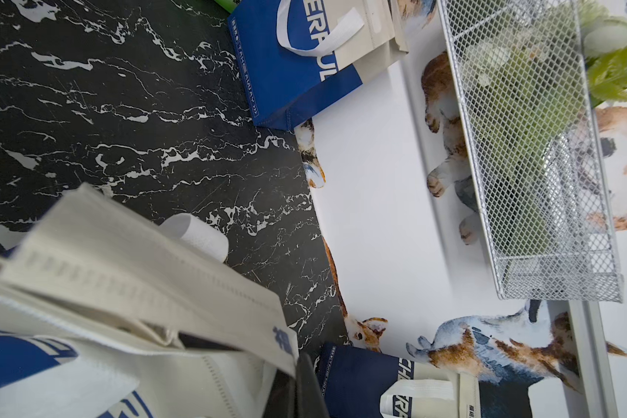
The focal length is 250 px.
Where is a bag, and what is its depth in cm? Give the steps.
Location: (294, 80)
Edges: (238, 65), (389, 65)
Apparent size = 389 - 238 = 151 px
Physical size ≈ 27.0 cm
Distance = focal length * physical size / apparent size = 250 * 27.0 / 151 = 44.7 cm
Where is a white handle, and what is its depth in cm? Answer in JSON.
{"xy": [350, 23], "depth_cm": 34.6}
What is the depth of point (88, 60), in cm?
29.6
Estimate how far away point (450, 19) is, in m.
0.30
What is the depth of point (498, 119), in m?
0.30
